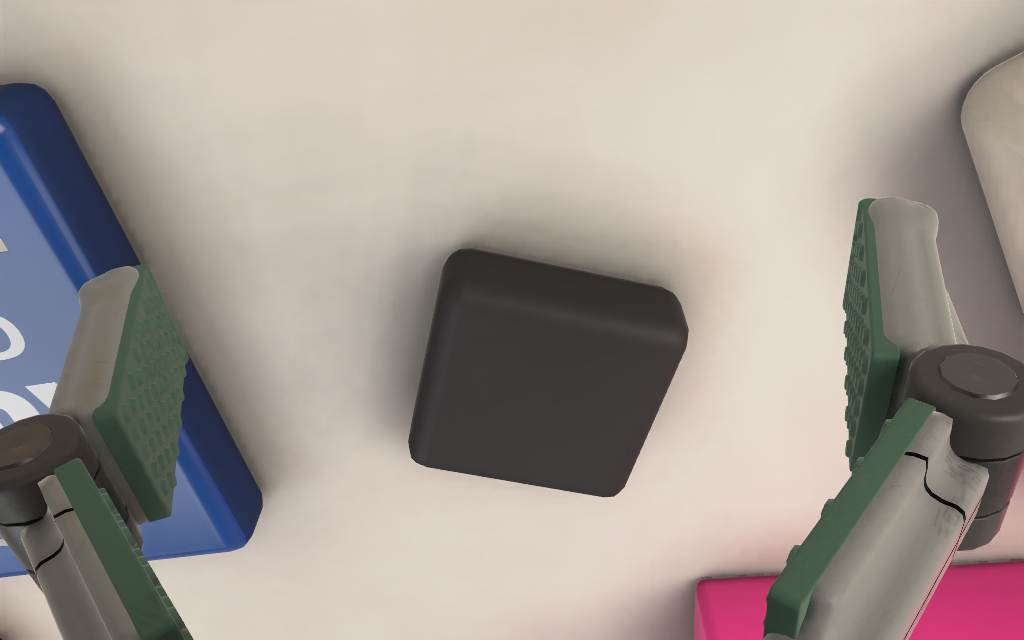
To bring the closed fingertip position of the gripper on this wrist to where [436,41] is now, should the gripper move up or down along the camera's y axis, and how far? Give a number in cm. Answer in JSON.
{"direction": "up", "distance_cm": 7.0}

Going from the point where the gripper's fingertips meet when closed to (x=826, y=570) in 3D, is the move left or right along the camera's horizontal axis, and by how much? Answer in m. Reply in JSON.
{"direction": "right", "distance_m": 0.036}

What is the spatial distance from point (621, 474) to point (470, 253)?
0.094 meters

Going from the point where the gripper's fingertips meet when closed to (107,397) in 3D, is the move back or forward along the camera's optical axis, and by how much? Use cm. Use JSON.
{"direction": "back", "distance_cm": 3.9}

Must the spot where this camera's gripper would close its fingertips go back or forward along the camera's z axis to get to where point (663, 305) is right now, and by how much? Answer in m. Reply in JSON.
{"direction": "forward", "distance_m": 0.084}

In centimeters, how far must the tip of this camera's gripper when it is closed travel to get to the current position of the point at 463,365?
8.6

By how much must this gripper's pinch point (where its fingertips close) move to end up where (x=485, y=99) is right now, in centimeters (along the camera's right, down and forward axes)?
(-0.5, -5.6, 6.5)

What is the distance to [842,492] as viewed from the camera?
8.8 cm

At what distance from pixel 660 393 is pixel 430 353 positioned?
7.5cm

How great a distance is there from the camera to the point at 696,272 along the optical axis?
25.5 centimetres

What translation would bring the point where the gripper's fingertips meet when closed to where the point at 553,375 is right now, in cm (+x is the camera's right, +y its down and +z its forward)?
(1.6, 2.5, 8.4)

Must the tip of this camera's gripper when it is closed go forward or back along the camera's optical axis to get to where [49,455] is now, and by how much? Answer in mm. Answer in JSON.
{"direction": "back", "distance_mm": 50}

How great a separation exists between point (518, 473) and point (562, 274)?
2.87 inches

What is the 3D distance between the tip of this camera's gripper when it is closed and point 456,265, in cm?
8.0

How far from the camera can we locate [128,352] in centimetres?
13.0

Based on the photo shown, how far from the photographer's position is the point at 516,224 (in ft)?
0.807

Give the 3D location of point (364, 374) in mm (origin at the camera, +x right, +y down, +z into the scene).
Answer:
(-54, 20, 282)

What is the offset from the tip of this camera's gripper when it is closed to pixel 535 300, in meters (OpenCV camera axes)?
(0.010, 0.002, 0.073)

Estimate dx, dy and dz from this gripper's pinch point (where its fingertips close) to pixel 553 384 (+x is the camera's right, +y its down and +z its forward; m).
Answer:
(0.016, 0.028, 0.086)

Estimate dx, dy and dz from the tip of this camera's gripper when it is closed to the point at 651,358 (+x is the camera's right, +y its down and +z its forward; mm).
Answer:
(46, 20, 80)
